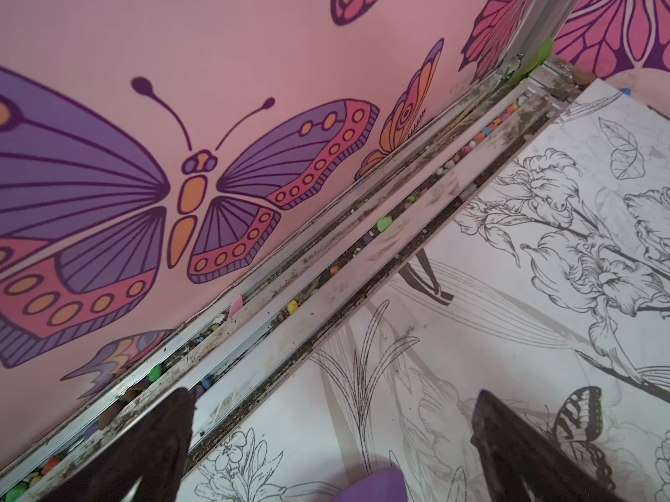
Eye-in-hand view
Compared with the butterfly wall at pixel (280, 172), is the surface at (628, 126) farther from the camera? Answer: Yes
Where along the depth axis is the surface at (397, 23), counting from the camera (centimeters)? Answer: 17.2 cm
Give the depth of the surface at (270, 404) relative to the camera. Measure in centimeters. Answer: 17.9 cm
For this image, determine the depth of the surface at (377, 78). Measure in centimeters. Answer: 19.7 cm
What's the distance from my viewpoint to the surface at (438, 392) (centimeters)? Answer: 18.4 cm
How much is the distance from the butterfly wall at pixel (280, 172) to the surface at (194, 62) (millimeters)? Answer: 86 mm
